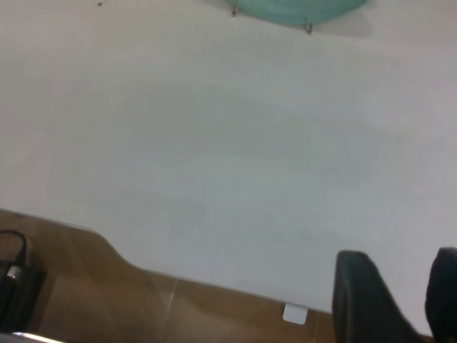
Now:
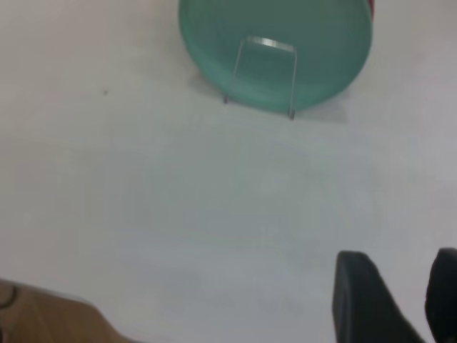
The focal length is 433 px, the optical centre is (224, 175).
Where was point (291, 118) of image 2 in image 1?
[308, 32]
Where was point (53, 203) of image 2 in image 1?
[51, 130]
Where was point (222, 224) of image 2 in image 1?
[229, 154]
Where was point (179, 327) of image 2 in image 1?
[185, 258]
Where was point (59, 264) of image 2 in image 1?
[62, 194]
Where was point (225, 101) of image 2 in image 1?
[233, 13]
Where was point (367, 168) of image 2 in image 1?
[389, 91]
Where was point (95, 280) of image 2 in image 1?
[99, 210]
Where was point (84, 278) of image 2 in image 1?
[89, 208]
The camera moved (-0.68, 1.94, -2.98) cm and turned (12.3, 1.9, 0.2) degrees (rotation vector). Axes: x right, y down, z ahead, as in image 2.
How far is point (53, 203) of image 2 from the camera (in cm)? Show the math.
In image 1: (51, 130)
Lens distortion: small
With the camera's turn undone = (51, 130) rotated by (-12.3, -1.9, -0.2) degrees = (34, 224)
Shift in y = 224 - 203 = 21 px
Pixels from centre = 224 - 175 = 49 px
Depth = (focal length * move down - pixels from centre * move ahead) / shift = (433 * 1.94 - 49 * (-2.98)) / 21 = (840.02 - (-146.02)) / 21 = 986.04 / 21 = 47.0 cm
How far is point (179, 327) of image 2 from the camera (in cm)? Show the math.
In image 1: (185, 258)
Lens distortion: small
With the camera's turn undone = (185, 258) rotated by (-12.3, -1.9, -0.2) degrees = (168, 361)
Shift in y = 361 - 327 = 34 px
Pixels from centre = 361 - 175 = 186 px
Depth = (focal length * move down - pixels from centre * move ahead) / shift = (433 * 1.94 - 186 * (-2.98)) / 34 = (840.02 - (-554.28)) / 34 = 1394.3 / 34 = 41.0 cm
